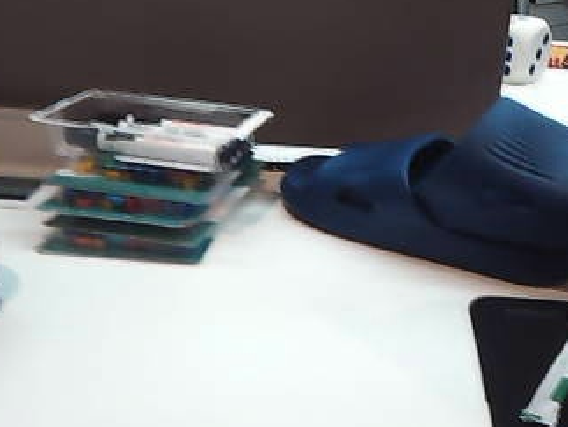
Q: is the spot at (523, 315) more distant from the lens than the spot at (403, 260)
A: No
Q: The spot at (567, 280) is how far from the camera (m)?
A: Maybe 0.587 meters.
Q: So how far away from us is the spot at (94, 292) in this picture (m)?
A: Maybe 0.571 meters.
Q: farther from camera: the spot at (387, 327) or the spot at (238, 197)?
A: Probably the spot at (238, 197).
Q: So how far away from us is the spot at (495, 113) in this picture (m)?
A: Looks like 0.591 meters.
